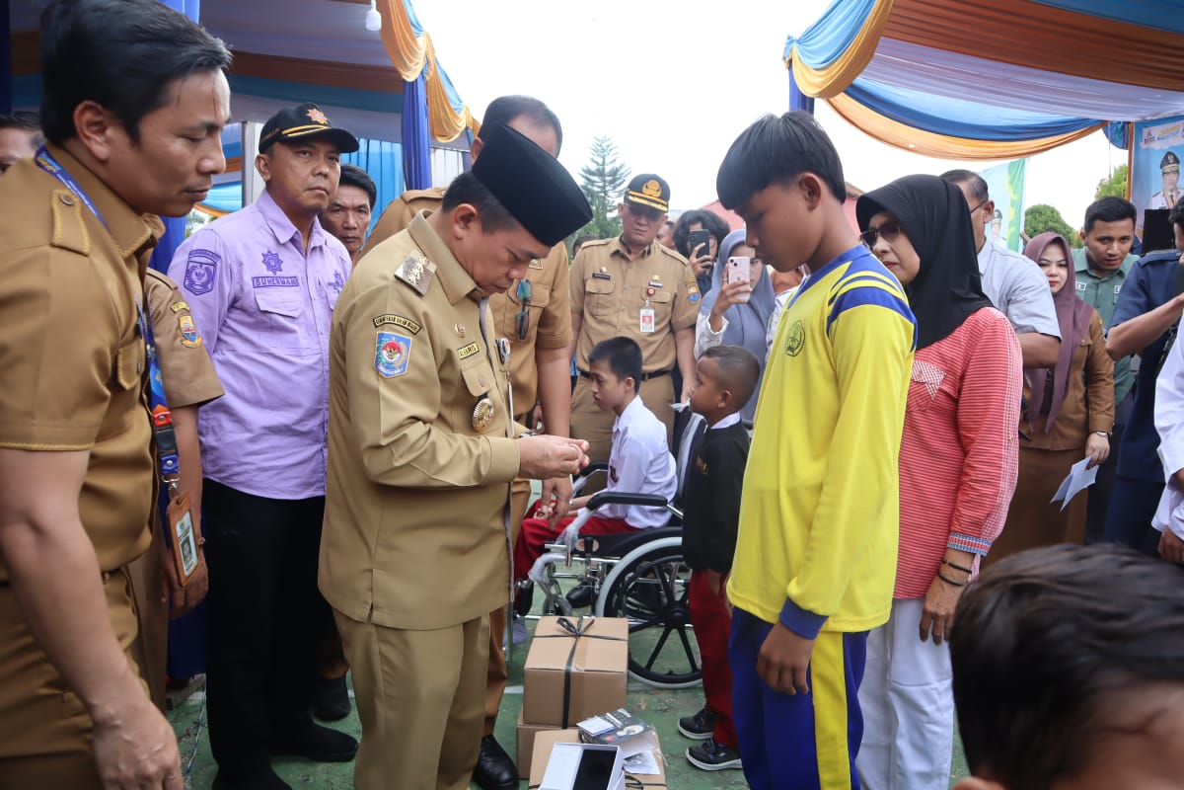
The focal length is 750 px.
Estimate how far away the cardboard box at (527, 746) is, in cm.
239.6
